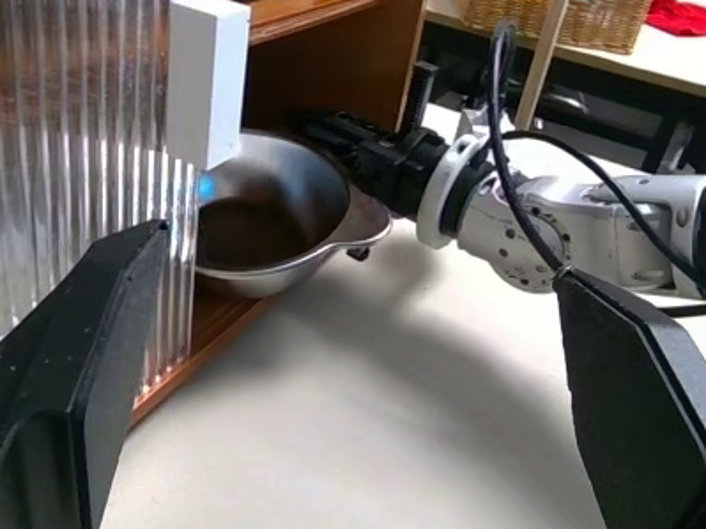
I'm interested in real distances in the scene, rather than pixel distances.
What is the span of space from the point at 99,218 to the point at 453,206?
0.685 ft

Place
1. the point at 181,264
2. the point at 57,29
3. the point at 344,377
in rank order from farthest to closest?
the point at 344,377 → the point at 181,264 → the point at 57,29

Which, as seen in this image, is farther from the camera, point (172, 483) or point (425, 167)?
point (425, 167)

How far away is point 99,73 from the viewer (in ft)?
0.65

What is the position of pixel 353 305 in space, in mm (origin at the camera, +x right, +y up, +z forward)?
(0, -23, 410)

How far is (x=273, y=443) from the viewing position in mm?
323

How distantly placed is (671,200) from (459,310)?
14.1 centimetres

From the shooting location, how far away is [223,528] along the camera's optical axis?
0.28 metres

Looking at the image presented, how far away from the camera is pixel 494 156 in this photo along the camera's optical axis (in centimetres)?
35.1

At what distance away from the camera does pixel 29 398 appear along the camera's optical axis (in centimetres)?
6.8

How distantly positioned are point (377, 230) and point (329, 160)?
5.9cm

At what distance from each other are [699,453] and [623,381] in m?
0.02

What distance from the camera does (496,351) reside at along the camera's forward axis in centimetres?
39.4

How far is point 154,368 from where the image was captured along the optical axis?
31.7cm

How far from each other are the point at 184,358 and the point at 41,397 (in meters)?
0.27

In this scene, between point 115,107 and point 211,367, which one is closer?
point 115,107

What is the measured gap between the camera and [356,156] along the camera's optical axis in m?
0.41

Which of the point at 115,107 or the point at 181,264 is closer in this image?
the point at 115,107

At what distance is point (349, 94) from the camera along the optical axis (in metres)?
0.45

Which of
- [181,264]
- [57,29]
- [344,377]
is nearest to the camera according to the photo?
[57,29]

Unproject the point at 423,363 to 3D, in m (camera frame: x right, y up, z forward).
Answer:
(0.037, -0.052, 0.379)

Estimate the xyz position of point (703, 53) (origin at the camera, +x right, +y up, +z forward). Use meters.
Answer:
(0.569, 0.343, 1.126)

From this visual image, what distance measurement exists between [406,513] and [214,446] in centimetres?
8.8
